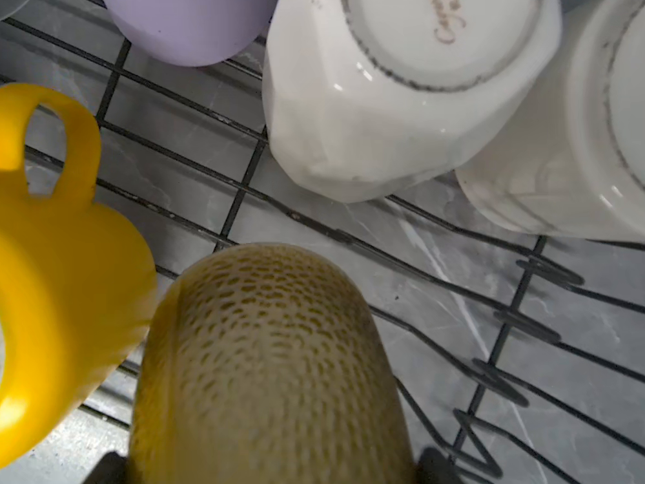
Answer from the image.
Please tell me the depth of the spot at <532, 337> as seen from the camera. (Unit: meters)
It's roughly 0.260 meters from the lens.
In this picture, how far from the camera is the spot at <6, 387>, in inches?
About 4.1 inches from the camera.
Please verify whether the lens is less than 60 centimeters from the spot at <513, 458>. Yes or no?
Yes.
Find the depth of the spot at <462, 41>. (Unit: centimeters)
Close to 10.2 centimeters.
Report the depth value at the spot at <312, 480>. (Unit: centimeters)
The spot at <312, 480> sits about 7.3 centimeters away.
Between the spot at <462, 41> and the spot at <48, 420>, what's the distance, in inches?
The distance is about 5.6 inches.
